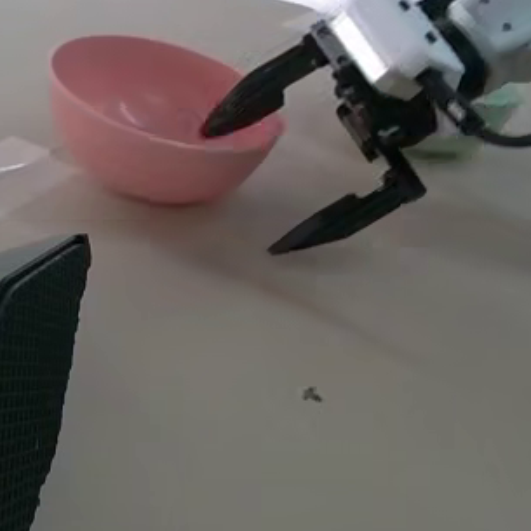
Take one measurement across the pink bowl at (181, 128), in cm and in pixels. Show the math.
Actual size ≈ 11.5 cm
Opposite edges: (50, 95), (268, 150)
Size in the image = √((268 − 50)² + (150 − 95)²) = 225 px
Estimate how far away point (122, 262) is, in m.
0.34
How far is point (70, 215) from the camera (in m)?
0.37
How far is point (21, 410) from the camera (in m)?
0.08
